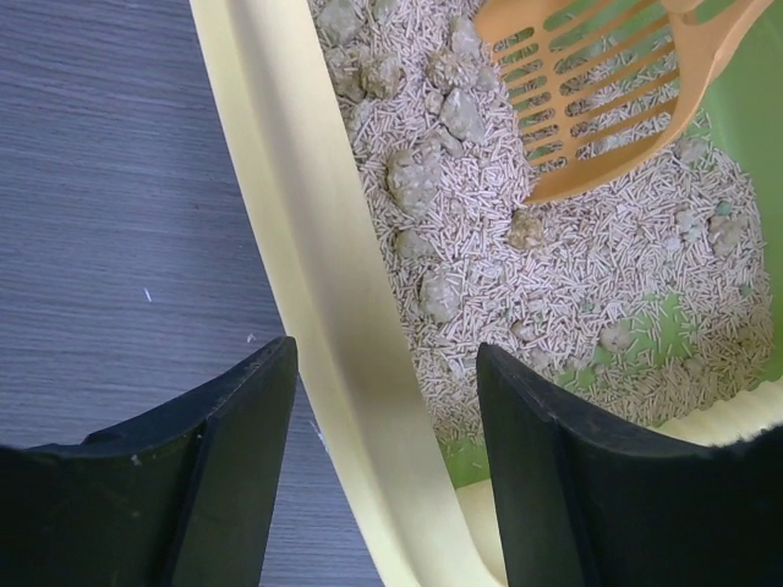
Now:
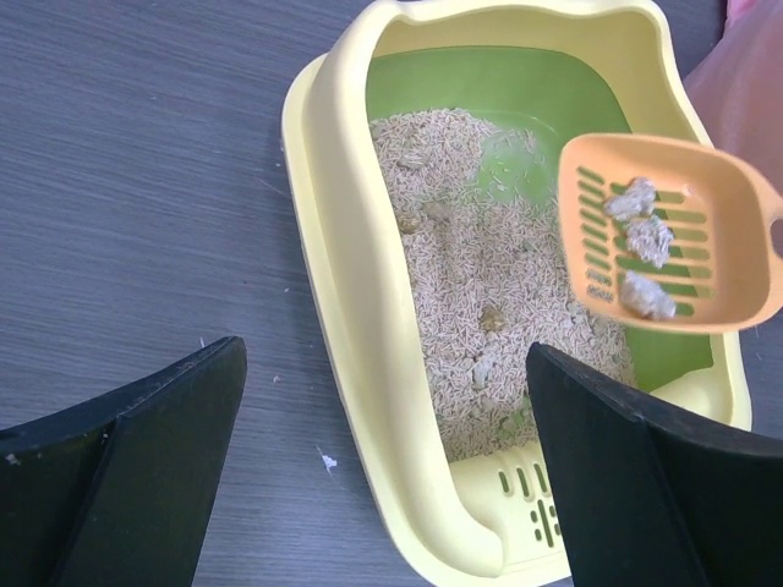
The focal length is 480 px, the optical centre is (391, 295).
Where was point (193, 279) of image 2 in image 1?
[125, 207]
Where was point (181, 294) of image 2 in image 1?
[112, 230]
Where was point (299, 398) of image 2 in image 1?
hidden
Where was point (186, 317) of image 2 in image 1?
[122, 262]
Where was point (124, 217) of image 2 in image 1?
[15, 122]
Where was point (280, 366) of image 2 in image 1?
[256, 321]
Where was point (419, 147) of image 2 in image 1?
out of view
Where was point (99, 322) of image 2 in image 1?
[10, 275]
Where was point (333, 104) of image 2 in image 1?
out of view
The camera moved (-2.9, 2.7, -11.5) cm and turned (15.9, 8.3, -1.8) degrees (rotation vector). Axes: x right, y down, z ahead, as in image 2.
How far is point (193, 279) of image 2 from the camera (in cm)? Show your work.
Match in image 1: (125, 207)
Lens distortion: small
With the camera's turn undone = (125, 207) rotated by (-15.9, -8.3, 1.8) degrees = (32, 329)
Shift in x = 32 - 193 = -161 px
Pixels from centre = 32 - 391 = -359 px
Depth = (focal length * move right - pixels from centre * move ahead) / shift = (480 * (-2.9) - (-359) * (-11.5)) / (-161) = (-1392 - 4128.5) / (-161) = -5520.5 / (-161) = 34.3 cm
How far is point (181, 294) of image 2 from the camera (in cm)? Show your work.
Match in image 1: (112, 230)
Lens distortion: small
With the camera's turn undone = (112, 230) rotated by (-15.9, -8.3, 1.8) degrees = (10, 354)
Shift in x = 10 - 181 = -171 px
Pixels from centre = 10 - 391 = -381 px
Depth = (focal length * move right - pixels from centre * move ahead) / shift = (480 * (-2.9) - (-381) * (-11.5)) / (-171) = (-1392 - 4381.5) / (-171) = -5773.5 / (-171) = 33.8 cm
